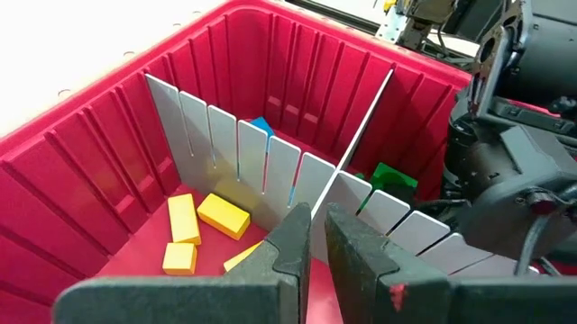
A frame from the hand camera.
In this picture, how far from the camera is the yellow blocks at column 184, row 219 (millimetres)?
345 mm

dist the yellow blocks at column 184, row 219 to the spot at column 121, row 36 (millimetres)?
404 mm

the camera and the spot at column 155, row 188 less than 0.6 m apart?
Yes

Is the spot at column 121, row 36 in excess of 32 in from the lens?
No

